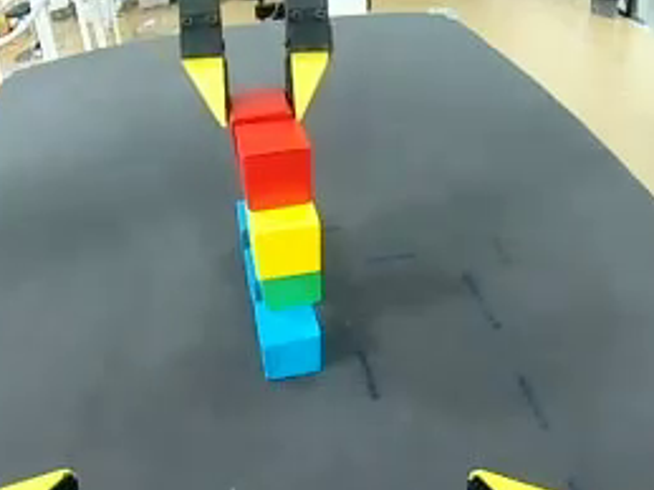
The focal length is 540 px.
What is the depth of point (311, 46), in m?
0.236
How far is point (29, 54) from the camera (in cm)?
295.6
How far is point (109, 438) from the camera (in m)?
0.261
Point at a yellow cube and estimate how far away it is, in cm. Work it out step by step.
Position in the image: (284, 233)
Edge pixels: (281, 209), (292, 276)
Apparent size = √((292 - 281)² + (276 - 209)²) = 68 px
Actual size ≈ 3.2 cm
Depth = focal length · actual size / apparent size = 540 · 3.2 / 68 = 25.4 cm
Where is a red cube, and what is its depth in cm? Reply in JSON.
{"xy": [271, 147], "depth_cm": 22.1}
